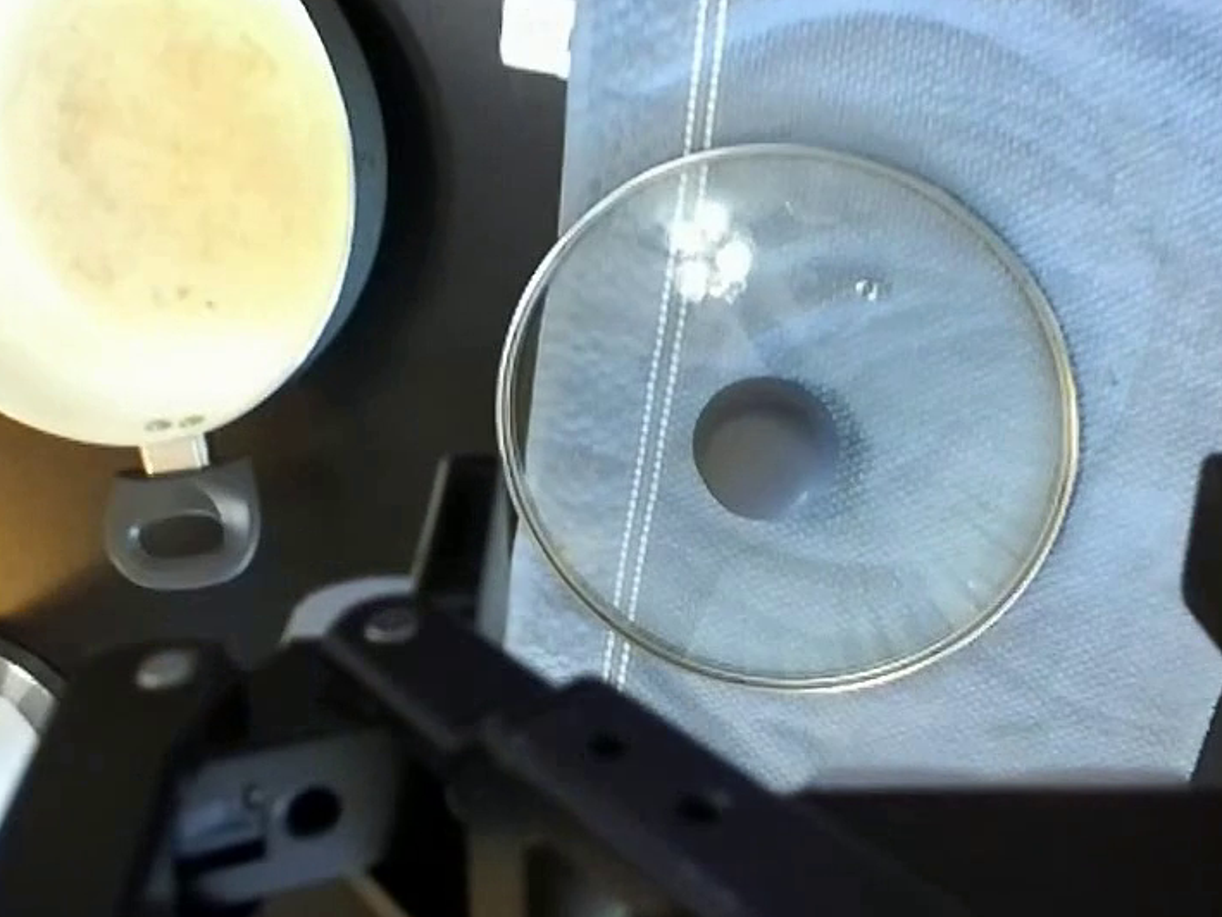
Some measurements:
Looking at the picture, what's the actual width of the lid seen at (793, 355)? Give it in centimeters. 26.8
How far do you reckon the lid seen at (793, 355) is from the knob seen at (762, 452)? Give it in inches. 2.4
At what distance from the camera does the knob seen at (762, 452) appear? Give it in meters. 0.533
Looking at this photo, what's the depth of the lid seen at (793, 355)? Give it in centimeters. 57.4
